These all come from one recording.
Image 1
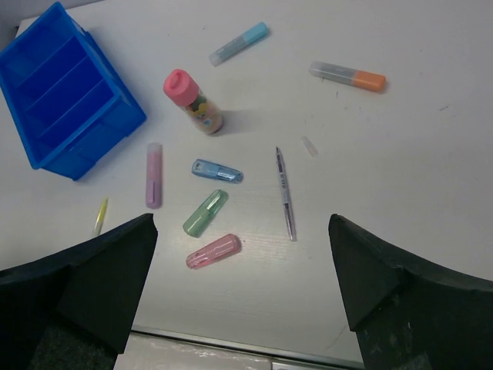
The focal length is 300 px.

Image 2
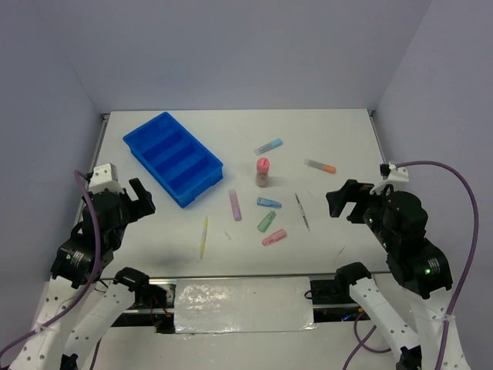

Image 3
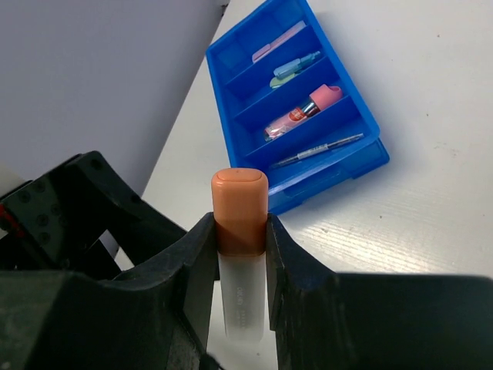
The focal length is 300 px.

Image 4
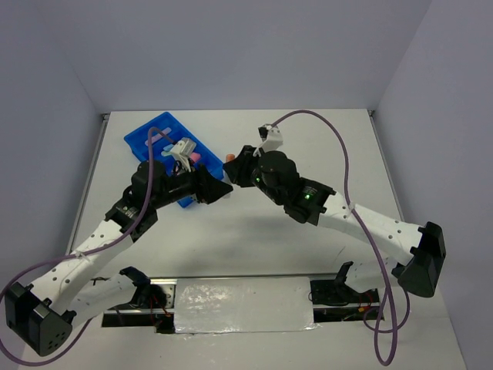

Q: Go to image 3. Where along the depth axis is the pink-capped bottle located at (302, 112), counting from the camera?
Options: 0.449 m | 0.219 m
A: 0.449 m
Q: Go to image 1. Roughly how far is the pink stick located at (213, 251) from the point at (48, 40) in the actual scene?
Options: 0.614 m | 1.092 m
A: 0.614 m
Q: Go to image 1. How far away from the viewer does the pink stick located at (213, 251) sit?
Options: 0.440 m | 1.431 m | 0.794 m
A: 0.440 m
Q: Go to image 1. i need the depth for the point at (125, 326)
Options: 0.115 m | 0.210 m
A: 0.115 m
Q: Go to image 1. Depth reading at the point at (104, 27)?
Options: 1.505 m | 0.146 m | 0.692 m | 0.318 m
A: 0.692 m
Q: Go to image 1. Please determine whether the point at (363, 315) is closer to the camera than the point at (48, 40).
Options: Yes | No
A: Yes
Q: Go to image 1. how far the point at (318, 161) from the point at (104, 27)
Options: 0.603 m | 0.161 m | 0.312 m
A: 0.603 m
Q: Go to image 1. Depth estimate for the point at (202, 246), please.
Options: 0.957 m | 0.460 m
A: 0.460 m
